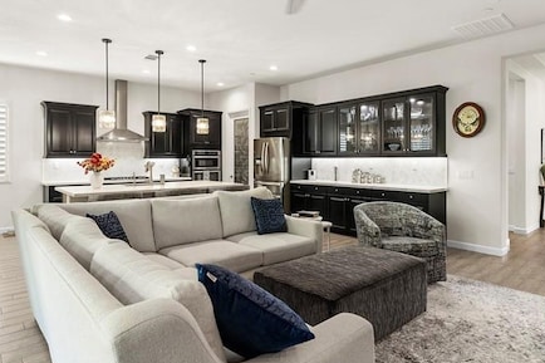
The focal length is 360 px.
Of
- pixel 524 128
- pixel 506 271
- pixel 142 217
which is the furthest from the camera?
pixel 524 128

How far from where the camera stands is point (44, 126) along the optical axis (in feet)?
22.6

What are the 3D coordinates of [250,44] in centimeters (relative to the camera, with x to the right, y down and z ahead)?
(-32, -205, 529)

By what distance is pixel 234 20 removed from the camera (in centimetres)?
435

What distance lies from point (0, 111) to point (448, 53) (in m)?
7.63

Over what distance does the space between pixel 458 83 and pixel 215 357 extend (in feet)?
17.7

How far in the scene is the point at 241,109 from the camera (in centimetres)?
837

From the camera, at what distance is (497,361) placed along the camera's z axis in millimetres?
2451

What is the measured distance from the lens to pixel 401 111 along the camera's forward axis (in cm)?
576

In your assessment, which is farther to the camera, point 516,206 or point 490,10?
point 516,206

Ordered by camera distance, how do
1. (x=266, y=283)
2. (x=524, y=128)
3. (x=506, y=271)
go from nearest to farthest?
1. (x=266, y=283)
2. (x=506, y=271)
3. (x=524, y=128)

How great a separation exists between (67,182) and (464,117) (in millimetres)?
6923

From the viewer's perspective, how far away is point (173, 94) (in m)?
8.66

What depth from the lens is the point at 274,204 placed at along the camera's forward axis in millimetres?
4290

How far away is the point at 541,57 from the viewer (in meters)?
5.42

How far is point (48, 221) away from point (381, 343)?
8.78 feet

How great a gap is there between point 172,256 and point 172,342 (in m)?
2.55

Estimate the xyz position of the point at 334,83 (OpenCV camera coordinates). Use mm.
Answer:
(1237, -1953, 7051)

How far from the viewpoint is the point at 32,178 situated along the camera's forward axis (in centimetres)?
687

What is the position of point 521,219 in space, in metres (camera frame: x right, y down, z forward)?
(4.39, 0.65, 6.35)

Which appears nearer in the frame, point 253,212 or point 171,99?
point 253,212

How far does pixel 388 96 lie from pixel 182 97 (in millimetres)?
5136
